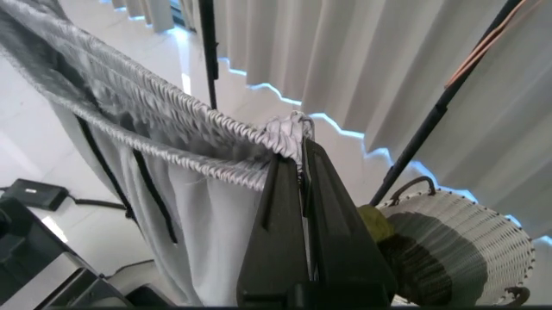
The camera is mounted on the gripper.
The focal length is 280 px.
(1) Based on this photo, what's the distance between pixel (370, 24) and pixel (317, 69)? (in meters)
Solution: Roughly 0.34m.
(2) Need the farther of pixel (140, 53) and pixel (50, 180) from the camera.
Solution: Pixel (140, 53).
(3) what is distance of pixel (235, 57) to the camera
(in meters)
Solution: Roughly 1.78m.
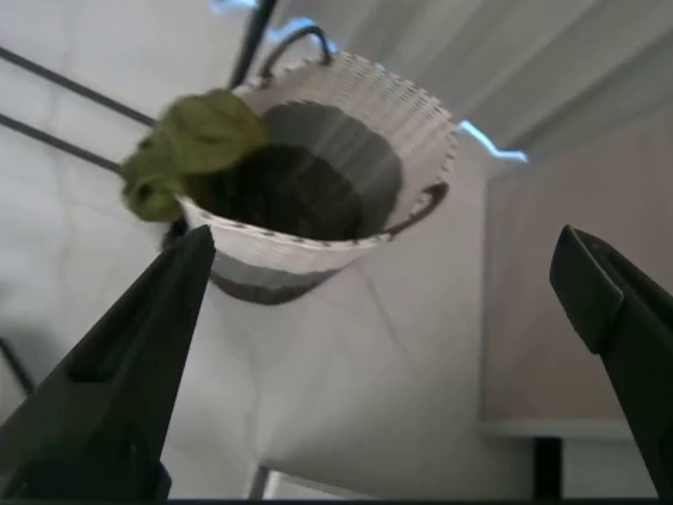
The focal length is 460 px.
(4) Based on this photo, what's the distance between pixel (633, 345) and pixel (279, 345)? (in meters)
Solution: Roughly 0.94m.
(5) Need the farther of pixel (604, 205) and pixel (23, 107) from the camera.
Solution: Pixel (604, 205).
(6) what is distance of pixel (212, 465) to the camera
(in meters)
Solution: Roughly 0.91m.
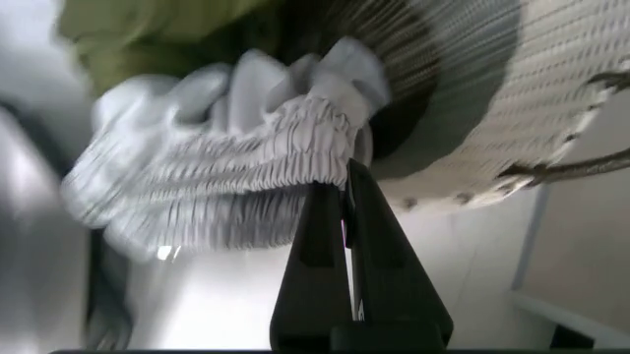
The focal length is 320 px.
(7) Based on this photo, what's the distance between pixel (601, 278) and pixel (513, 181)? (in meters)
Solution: Roughly 0.70m.
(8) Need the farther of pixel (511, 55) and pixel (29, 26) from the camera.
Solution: Pixel (29, 26).
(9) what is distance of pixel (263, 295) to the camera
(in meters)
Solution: Roughly 0.68m.
